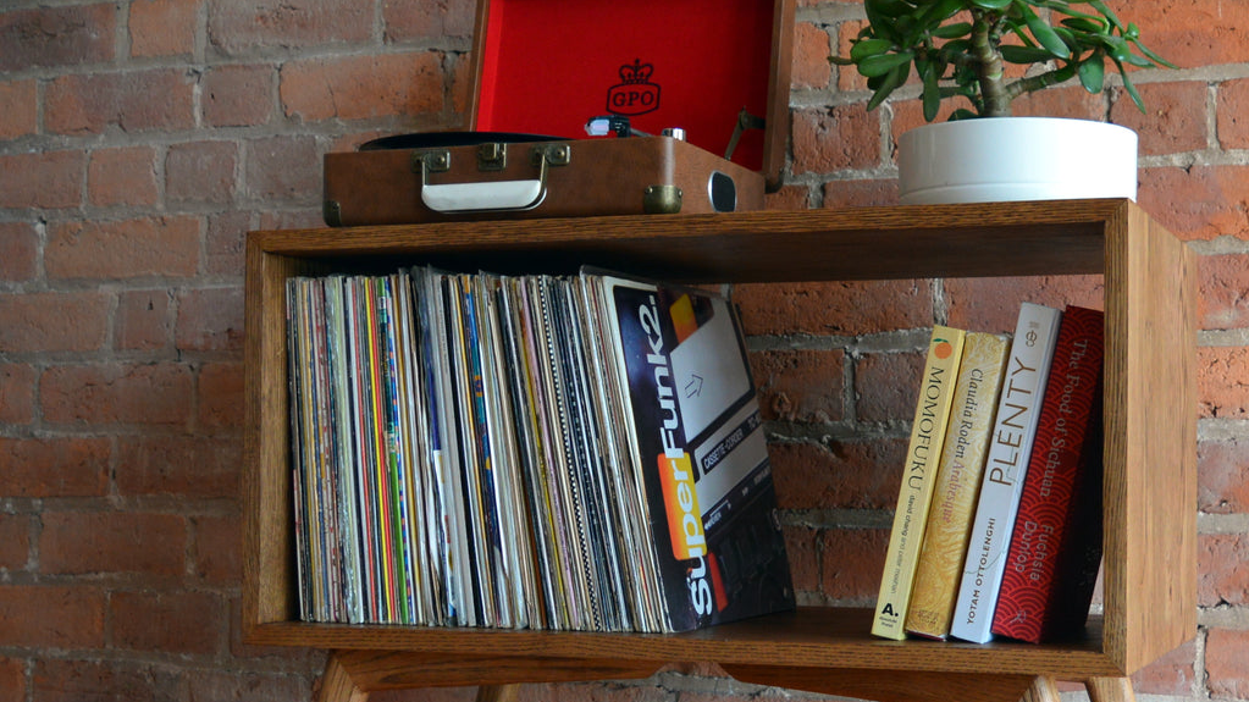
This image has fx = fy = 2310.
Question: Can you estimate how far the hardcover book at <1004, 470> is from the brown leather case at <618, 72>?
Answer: 0.66 m.

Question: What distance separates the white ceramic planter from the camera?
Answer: 1.84 m.

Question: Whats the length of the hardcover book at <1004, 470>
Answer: 0.27 m.

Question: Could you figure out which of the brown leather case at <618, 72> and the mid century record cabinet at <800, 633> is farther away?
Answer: The brown leather case.

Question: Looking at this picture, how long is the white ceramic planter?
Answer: 0.19 m.

